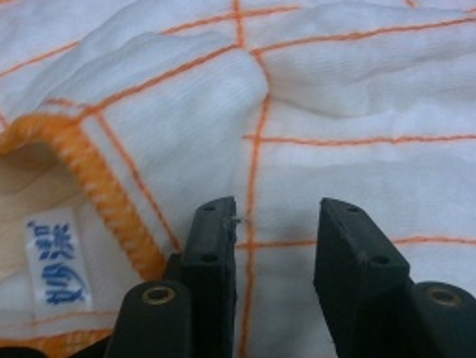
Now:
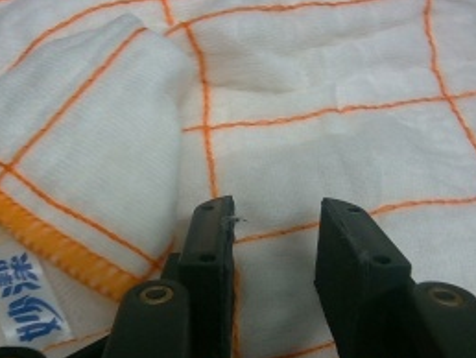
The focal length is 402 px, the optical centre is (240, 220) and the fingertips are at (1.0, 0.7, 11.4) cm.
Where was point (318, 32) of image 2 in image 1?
[393, 61]
